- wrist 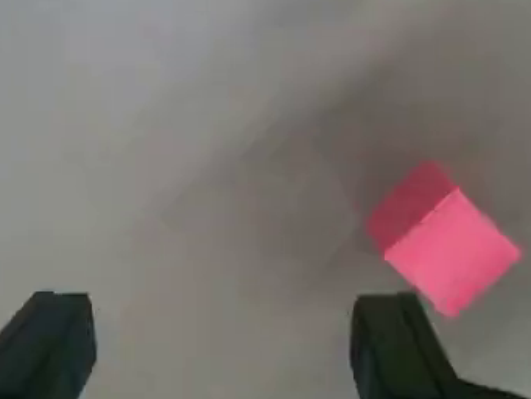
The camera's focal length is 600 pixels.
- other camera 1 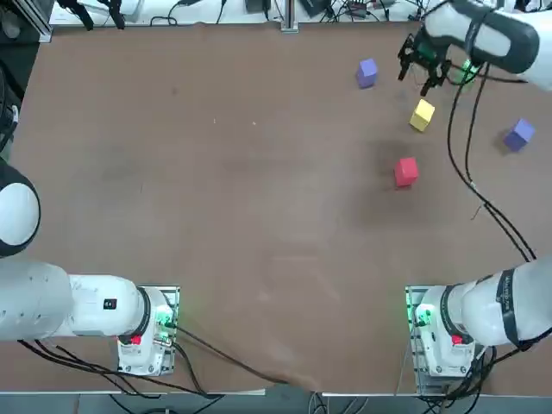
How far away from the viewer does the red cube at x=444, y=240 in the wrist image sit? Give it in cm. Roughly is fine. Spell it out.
thirty-five centimetres
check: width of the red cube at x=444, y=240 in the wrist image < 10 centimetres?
yes
